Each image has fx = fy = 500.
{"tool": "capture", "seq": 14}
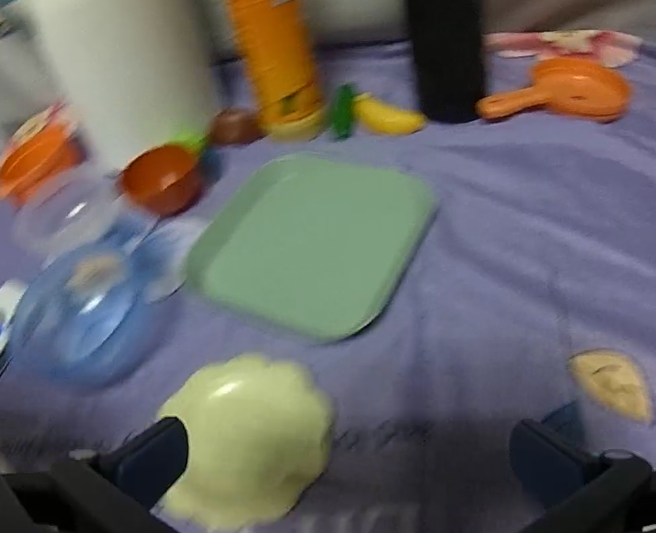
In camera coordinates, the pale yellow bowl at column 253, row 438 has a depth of 10 inches.
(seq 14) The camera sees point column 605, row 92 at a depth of 15 inches.
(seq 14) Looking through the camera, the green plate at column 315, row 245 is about 13 inches away.
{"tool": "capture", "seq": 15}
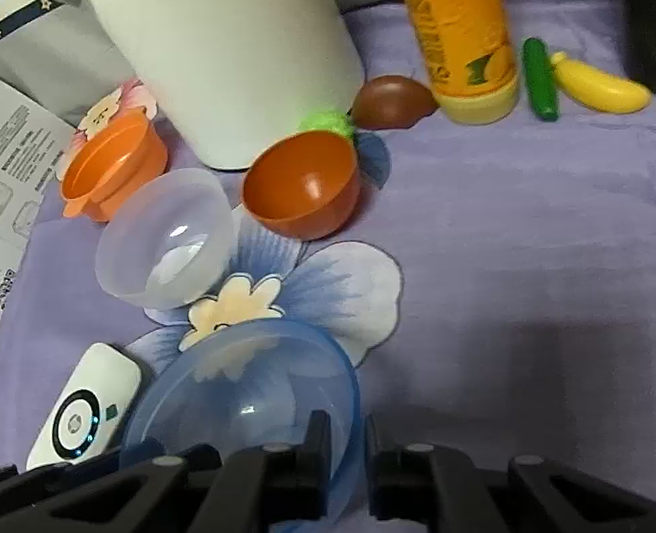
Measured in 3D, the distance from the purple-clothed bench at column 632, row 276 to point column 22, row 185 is 22 inches.
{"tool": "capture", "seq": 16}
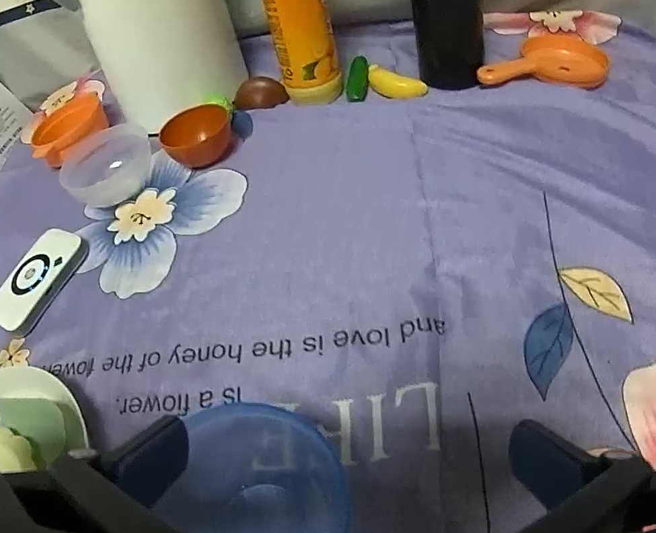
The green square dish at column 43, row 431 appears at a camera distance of 11 inches.
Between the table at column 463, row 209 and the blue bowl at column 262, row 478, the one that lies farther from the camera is the table.
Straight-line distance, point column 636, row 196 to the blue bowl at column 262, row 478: 13 inches.
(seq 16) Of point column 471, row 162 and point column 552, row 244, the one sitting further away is point column 471, row 162.
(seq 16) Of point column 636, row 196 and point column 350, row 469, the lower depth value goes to point column 350, row 469.
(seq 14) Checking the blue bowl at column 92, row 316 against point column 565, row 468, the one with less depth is point column 565, row 468.
